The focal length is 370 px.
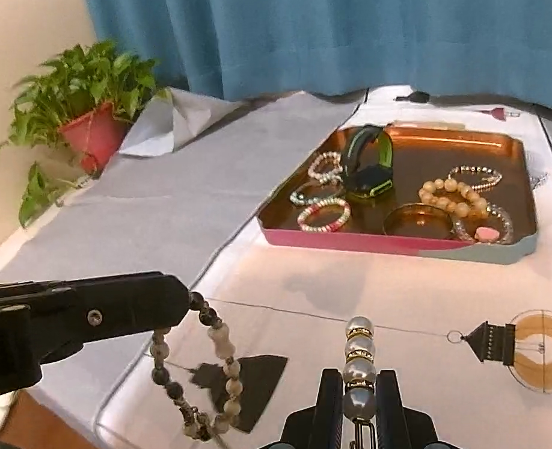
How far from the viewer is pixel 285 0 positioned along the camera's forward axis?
64.5cm

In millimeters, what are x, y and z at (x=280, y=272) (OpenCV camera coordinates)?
(3, 39, 297)

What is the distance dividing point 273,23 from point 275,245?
561mm

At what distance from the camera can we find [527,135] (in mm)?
417

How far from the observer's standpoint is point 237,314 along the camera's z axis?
0.888 ft

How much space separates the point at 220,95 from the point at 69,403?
0.70 metres

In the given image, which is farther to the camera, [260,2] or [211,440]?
[260,2]

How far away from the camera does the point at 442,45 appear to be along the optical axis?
0.50 metres

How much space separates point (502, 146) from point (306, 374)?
0.37m

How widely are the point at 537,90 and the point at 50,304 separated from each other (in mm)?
622

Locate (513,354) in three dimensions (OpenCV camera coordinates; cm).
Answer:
(13.6, 7.3, 17.1)

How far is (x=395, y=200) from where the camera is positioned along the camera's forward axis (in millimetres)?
345

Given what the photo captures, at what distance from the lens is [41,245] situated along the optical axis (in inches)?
21.50

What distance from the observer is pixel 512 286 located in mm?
214

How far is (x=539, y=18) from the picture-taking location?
382mm

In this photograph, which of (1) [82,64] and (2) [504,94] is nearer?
(2) [504,94]

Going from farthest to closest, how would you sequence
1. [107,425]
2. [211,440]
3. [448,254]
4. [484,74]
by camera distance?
[484,74] → [448,254] → [107,425] → [211,440]

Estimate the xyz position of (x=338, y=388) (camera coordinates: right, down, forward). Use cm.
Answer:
(1.7, 4.8, 9.9)

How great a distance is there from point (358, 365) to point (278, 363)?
117 mm

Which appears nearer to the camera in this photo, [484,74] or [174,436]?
[174,436]

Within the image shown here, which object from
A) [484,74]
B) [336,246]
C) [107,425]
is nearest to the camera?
[107,425]

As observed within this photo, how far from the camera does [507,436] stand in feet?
0.44

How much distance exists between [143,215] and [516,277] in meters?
0.44
